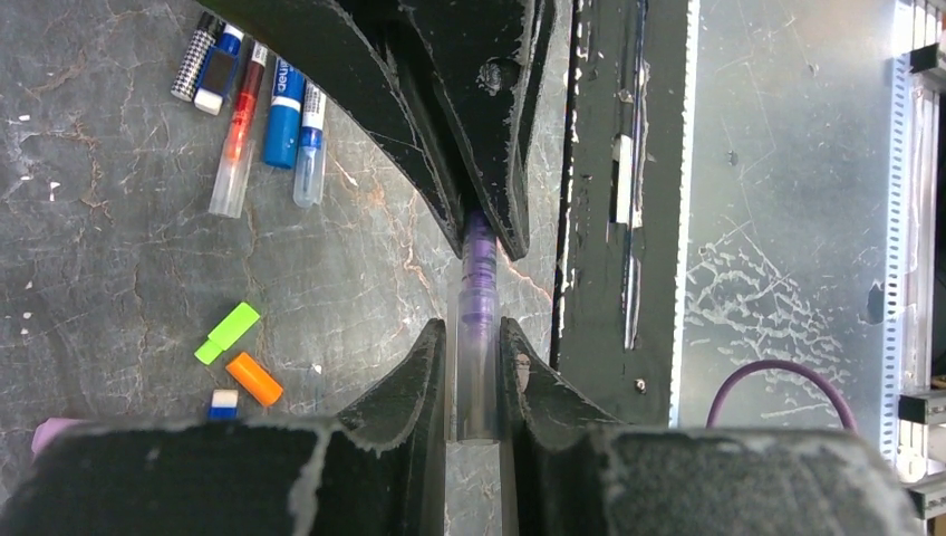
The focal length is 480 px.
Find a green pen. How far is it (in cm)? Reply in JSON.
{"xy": [241, 318], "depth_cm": 24.6}
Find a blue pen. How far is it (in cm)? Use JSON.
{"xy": [310, 161], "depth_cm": 26.5}
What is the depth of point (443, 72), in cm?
8.9
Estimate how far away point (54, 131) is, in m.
0.222
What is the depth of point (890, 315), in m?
0.563
